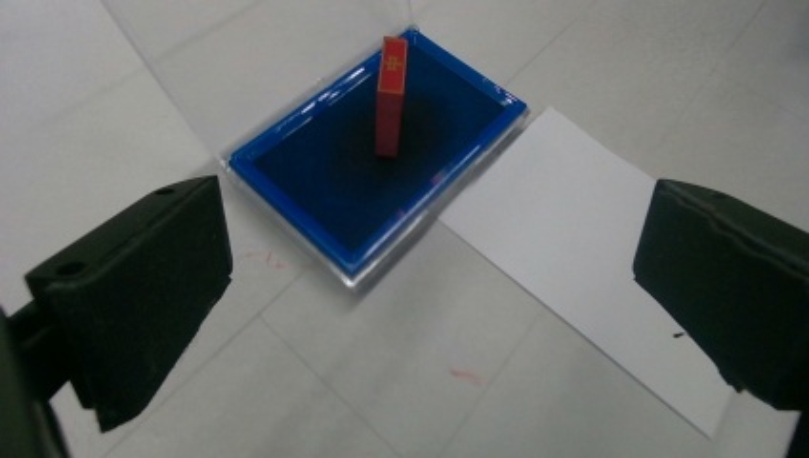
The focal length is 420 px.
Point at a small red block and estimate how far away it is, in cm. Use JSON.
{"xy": [392, 94], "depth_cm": 16.4}
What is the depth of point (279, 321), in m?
0.176
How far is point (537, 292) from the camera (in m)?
0.190
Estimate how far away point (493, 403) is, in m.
0.167
